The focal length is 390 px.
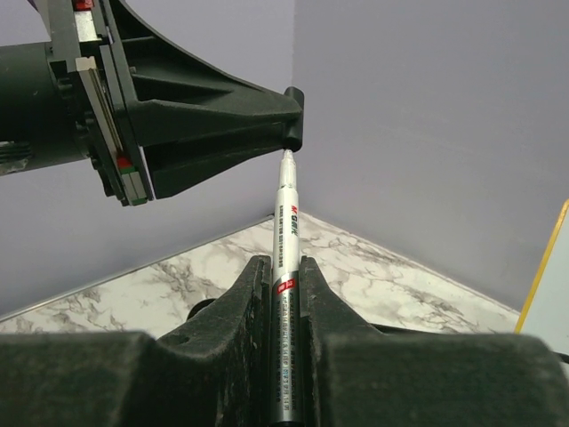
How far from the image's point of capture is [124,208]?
668 mm

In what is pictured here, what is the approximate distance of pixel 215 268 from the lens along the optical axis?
677 millimetres

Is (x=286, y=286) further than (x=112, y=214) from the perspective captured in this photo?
No

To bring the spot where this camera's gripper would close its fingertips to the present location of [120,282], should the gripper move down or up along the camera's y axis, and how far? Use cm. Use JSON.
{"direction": "down", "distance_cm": 9.1}

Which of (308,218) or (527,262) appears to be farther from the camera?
(308,218)

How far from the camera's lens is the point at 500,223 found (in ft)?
2.00

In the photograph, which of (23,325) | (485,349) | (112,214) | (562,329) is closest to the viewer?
(485,349)

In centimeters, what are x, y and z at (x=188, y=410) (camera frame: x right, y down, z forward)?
(-0.8, 1.6, 3.2)

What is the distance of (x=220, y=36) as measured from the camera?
2.237 feet

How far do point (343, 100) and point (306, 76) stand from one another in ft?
0.36

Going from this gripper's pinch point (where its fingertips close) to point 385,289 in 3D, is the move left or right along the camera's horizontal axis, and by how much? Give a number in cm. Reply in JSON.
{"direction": "right", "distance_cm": 17.2}

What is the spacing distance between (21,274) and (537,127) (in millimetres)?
788

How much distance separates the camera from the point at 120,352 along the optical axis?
35mm

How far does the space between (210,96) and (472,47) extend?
0.53m

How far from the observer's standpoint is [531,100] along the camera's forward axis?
534 mm

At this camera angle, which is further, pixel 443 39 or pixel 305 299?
pixel 443 39

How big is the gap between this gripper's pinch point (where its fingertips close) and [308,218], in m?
0.73

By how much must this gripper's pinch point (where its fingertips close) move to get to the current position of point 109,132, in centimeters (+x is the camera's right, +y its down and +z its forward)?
(-7.5, -5.4, 1.7)

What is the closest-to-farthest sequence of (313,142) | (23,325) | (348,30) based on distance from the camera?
(23,325), (348,30), (313,142)

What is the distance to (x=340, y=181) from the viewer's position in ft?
2.70

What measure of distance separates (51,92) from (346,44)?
0.65m

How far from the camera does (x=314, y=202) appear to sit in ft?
2.94

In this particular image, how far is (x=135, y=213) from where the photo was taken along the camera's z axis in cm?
68.8

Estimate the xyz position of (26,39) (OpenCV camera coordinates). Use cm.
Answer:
(-32.1, -21.7, 49.2)

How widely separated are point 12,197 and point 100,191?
0.12 m

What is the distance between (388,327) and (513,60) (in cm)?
42.2

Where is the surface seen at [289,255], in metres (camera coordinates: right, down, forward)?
(0.002, 0.015, 0.136)
